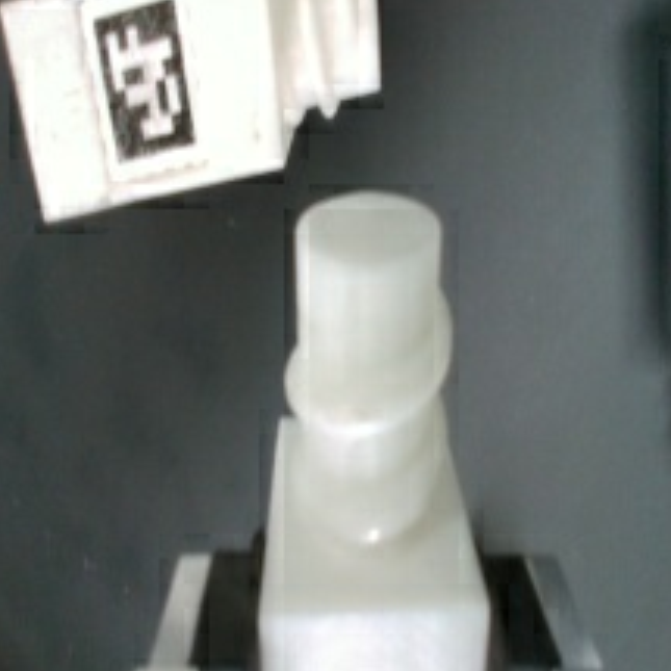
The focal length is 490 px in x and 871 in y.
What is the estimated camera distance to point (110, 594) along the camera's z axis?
0.19 m

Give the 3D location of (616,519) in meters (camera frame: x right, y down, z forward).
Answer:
(0.103, 0.038, 0.181)

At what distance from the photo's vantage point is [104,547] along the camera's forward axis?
0.621 feet

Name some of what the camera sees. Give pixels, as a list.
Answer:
- white leg [366, 360]

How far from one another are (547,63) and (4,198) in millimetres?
170

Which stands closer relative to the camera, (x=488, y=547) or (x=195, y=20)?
(x=195, y=20)

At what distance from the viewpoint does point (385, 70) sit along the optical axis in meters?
0.15

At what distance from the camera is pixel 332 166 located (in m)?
0.15

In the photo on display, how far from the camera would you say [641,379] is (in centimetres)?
16.8

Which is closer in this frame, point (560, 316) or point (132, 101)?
point (132, 101)

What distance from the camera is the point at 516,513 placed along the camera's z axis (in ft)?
0.60

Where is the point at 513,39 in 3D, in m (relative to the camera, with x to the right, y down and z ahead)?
(0.052, -0.049, 0.144)

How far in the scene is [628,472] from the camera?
177 millimetres

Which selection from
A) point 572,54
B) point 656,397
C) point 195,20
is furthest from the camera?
point 656,397

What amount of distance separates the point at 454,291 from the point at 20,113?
14.0 centimetres

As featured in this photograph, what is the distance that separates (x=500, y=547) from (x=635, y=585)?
0.05 metres

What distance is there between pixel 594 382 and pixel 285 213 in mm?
110

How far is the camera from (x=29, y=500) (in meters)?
0.18
